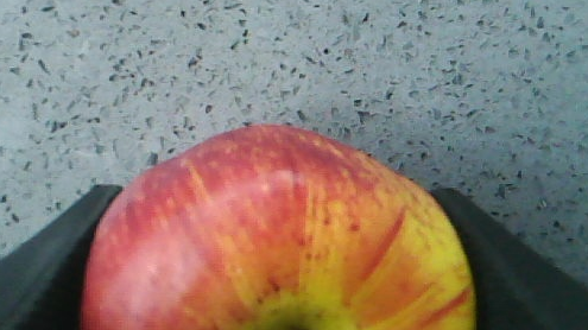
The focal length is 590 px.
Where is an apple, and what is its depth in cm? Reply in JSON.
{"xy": [269, 259], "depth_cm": 8.1}
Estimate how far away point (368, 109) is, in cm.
15.8
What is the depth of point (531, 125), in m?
0.152
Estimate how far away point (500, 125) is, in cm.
15.2
